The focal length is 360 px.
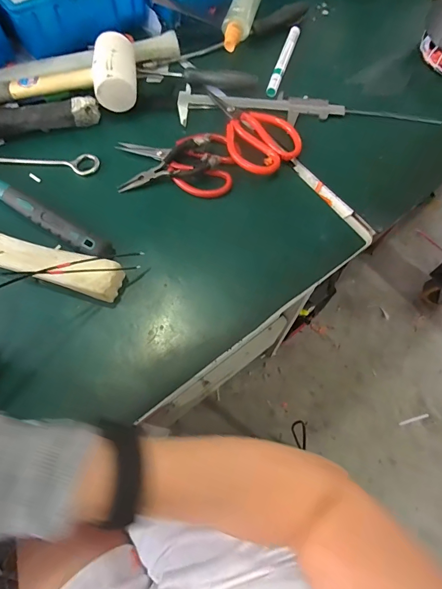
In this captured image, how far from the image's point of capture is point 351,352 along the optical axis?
43.76 inches

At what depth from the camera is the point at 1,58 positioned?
519 millimetres

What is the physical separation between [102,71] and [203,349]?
36.9cm

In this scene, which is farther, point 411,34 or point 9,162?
point 411,34

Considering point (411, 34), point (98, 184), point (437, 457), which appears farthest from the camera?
point (437, 457)

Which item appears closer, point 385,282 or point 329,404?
point 329,404

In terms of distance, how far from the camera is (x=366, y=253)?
1196 mm

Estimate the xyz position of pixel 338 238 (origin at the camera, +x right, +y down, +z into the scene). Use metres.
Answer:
(0.141, -0.068, 0.427)

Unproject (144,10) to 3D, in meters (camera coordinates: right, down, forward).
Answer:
(-0.117, -0.437, 0.547)

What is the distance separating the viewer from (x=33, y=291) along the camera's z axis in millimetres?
395

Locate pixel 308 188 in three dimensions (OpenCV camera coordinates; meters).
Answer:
(0.111, -0.135, 0.452)

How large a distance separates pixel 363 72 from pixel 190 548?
69.0 centimetres

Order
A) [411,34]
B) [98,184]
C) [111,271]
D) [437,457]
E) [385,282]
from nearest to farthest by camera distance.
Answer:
[111,271], [98,184], [411,34], [437,457], [385,282]

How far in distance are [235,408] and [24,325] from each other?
30.17 inches

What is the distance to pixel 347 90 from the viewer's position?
0.513m

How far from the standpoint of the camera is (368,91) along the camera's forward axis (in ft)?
1.676

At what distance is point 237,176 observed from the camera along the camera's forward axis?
1.521 ft

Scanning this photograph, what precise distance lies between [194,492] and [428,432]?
105.0 centimetres

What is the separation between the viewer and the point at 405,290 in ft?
3.818

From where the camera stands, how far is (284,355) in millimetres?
1099

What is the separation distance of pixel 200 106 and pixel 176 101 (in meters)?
0.035

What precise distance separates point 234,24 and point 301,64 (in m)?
0.114
